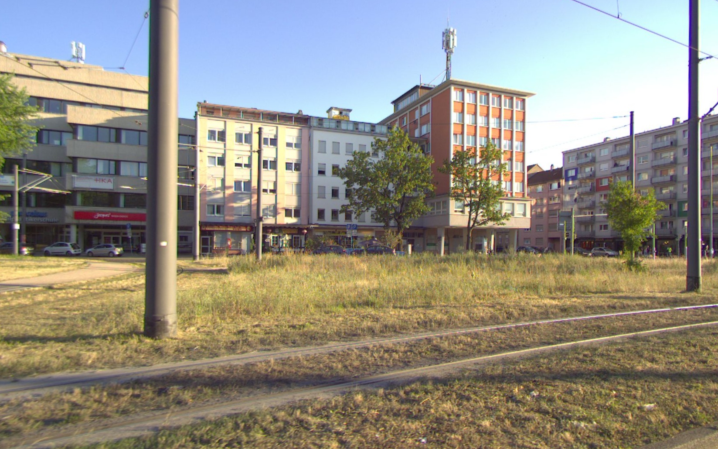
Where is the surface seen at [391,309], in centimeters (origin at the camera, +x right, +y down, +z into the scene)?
(67, 172, 905)

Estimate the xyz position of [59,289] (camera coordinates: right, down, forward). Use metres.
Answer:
(-8.51, 1.76, 11.87)

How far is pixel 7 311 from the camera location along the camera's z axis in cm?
815

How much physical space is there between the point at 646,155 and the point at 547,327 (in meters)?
84.7

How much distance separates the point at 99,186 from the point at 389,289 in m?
52.1

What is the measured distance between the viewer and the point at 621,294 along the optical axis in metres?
12.1

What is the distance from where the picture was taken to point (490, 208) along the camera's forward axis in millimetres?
51686

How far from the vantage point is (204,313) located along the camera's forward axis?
27.4 ft

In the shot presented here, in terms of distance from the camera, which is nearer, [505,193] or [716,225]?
[505,193]

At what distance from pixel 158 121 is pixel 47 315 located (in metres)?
4.60

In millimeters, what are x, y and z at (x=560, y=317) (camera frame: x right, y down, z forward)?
(3939, 1734, 8464)

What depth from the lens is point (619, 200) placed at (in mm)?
23039

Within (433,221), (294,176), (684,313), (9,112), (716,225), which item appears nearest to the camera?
(684,313)

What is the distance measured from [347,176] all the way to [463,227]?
18866mm

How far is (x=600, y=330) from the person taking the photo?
7203mm

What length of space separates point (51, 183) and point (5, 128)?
25.3m

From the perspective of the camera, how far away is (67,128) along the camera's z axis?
55598mm

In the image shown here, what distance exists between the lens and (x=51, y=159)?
55.0 metres

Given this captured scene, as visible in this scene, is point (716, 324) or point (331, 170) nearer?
point (716, 324)

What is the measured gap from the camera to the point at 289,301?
31.2 ft

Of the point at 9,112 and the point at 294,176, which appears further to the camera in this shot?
the point at 294,176

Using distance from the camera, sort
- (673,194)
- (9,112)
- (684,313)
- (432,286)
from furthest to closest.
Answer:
1. (673,194)
2. (9,112)
3. (432,286)
4. (684,313)

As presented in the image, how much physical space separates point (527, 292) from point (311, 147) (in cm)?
4788
